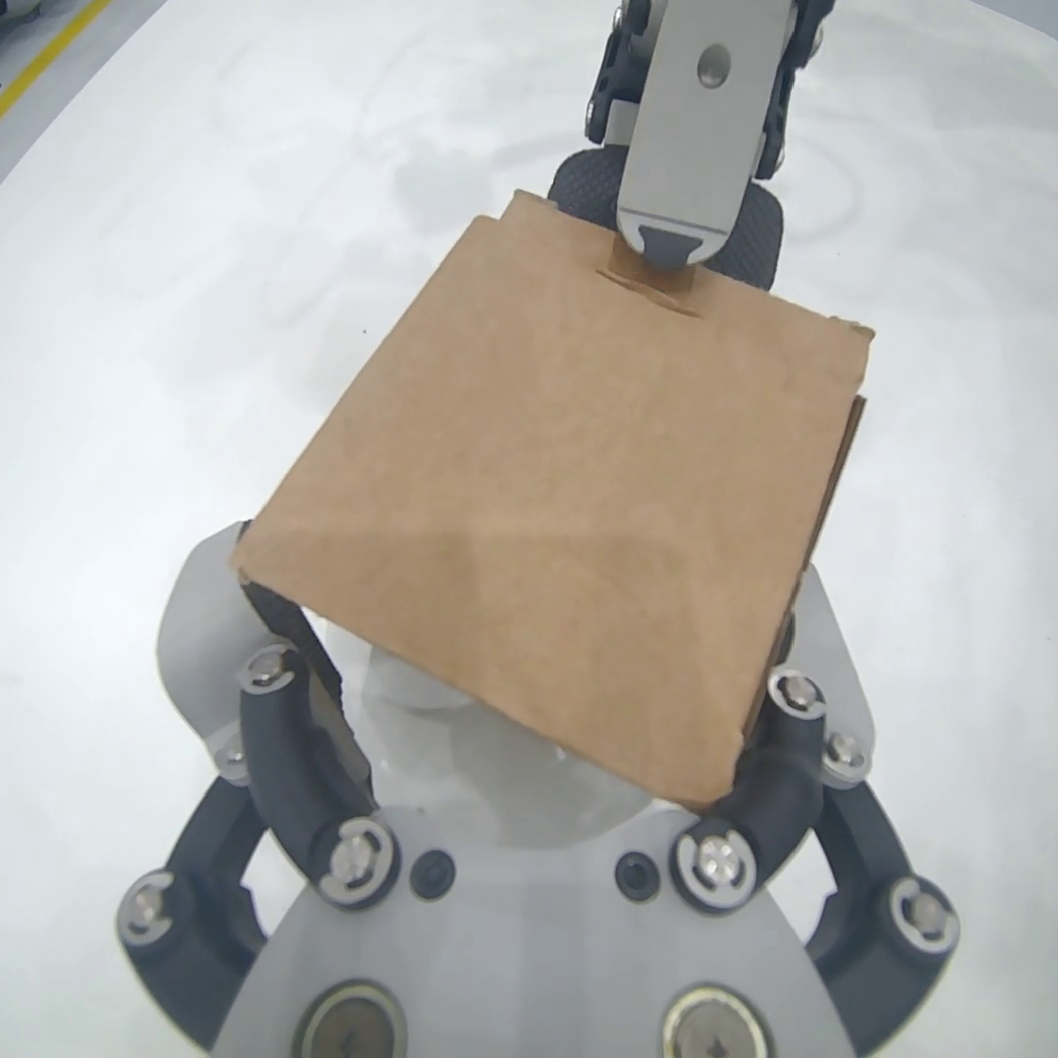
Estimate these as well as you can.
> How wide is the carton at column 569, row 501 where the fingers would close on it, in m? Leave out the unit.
0.082
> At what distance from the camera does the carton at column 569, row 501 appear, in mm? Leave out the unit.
76
